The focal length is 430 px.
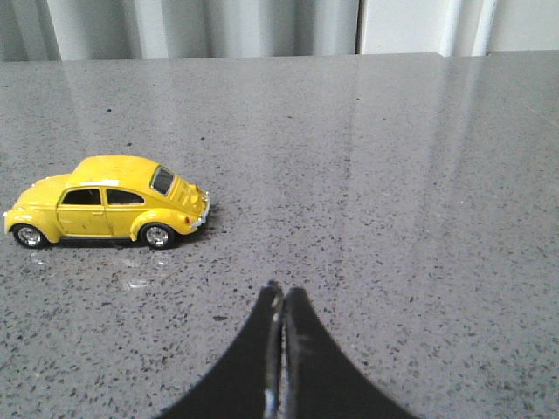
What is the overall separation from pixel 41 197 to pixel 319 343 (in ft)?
0.679

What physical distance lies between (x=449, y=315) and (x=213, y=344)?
106mm

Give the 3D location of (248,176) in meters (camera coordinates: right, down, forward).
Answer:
(-0.025, -0.017, 0.310)

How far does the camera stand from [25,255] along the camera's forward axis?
9.23 inches

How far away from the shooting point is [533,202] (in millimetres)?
279

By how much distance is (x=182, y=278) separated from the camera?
0.217 metres

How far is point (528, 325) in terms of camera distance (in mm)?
191

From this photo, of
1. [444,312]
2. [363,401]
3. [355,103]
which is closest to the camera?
[363,401]

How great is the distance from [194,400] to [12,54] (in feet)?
2.276

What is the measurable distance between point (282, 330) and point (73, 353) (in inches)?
5.04

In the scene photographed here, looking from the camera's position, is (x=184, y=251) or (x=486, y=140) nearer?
(x=184, y=251)

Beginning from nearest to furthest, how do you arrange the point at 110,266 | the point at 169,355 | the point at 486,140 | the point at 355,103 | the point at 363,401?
the point at 363,401 → the point at 169,355 → the point at 110,266 → the point at 486,140 → the point at 355,103

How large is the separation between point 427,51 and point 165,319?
0.579 meters

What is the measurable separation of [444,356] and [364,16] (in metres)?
0.540

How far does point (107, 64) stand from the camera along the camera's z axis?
0.580 meters

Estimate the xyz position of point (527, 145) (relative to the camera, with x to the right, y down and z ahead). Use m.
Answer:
(0.202, -0.045, 0.357)

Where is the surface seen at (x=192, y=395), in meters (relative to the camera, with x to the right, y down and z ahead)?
(-0.014, 0.031, 0.067)

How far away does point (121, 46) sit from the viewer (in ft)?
2.013

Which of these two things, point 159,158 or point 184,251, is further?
point 159,158

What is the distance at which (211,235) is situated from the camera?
0.249 m

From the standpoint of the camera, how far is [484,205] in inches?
10.86

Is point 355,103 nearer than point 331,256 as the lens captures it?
No

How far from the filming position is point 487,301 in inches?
8.00
